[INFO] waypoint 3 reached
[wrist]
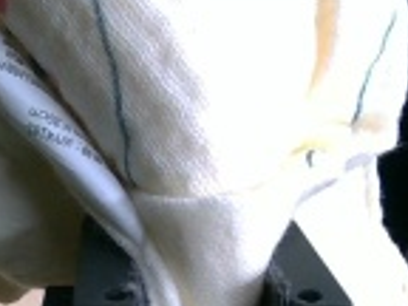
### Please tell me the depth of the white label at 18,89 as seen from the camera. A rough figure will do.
approximately 8 centimeters

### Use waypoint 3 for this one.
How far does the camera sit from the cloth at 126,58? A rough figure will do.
approximately 8 centimeters

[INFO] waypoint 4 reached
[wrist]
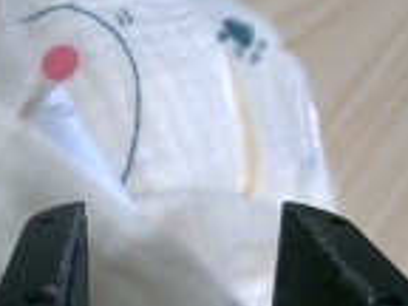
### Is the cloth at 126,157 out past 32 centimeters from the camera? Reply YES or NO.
NO

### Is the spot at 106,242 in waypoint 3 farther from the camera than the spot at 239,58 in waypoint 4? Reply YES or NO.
NO

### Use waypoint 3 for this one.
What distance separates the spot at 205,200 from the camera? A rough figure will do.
approximately 8 centimeters

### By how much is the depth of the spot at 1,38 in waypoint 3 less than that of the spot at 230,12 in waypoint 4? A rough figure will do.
8 centimeters

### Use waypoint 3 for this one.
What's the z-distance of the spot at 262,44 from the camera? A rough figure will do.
approximately 8 centimeters

